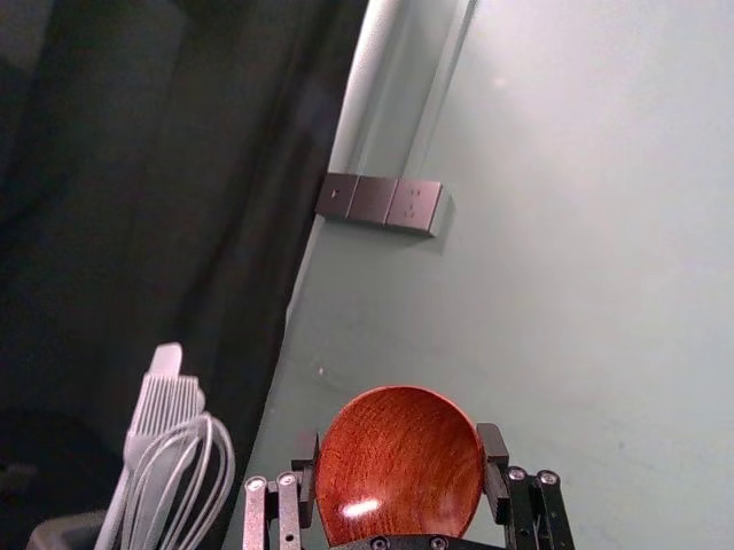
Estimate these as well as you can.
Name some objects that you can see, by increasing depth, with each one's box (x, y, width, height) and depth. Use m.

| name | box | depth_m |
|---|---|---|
| white silicone brush | [94, 344, 110, 206] | 0.240 |
| black curtain | [0, 0, 367, 487] | 0.725 |

